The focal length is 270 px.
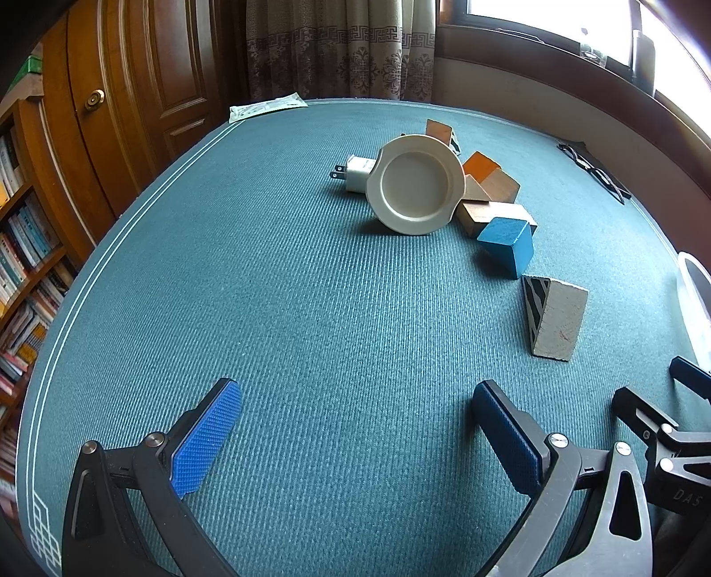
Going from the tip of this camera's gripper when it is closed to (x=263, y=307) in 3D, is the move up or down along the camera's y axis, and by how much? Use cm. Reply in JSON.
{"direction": "up", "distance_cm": 3.1}

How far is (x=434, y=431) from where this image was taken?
10.2 cm

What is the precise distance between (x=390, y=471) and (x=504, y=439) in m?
0.045

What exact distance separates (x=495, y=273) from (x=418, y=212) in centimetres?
6.3

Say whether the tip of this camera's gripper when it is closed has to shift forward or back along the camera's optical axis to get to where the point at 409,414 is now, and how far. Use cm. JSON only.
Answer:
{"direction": "back", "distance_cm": 2.4}

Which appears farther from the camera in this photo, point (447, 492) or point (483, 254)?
point (483, 254)

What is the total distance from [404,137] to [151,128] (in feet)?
3.231

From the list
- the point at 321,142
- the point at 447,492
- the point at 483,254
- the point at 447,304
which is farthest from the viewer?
the point at 321,142

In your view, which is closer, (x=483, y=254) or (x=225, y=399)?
(x=225, y=399)

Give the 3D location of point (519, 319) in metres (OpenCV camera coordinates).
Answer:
(0.092, 0.011, 0.134)

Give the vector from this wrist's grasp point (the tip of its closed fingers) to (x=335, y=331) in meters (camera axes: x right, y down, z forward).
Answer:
(-0.009, -0.020, 0.001)

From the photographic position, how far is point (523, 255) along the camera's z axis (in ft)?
0.488

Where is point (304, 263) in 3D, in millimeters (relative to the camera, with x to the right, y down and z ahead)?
(-30, -22, 158)

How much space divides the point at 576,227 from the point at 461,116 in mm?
332

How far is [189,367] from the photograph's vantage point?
116mm

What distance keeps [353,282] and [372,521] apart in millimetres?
118

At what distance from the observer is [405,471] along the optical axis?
0.302 feet

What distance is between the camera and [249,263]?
0.159 meters

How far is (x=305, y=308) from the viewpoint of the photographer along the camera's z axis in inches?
5.49

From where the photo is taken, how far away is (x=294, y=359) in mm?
122

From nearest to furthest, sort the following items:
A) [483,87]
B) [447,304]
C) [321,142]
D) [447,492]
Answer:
[447,492] < [447,304] < [321,142] < [483,87]

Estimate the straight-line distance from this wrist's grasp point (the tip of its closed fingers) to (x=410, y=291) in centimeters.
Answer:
5.2

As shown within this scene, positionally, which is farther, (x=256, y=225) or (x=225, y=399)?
(x=256, y=225)

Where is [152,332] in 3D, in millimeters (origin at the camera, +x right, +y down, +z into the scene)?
(-119, 19, 128)

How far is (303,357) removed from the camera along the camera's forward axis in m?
0.123

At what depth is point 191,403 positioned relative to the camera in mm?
105

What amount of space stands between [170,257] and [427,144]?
19.2 cm
